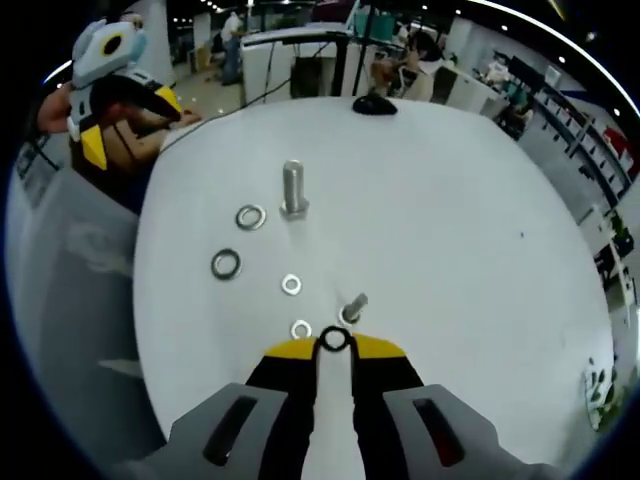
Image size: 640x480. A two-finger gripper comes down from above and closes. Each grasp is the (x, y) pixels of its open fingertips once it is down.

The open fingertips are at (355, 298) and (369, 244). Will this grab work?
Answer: No

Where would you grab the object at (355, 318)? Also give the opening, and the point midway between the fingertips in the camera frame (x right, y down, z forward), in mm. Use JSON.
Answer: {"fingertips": [[350, 329], [359, 289]], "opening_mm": 34, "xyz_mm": [22, 51, 162]}

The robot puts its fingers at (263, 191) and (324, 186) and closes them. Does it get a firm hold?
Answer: Yes

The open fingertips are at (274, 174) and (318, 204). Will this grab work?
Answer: Yes

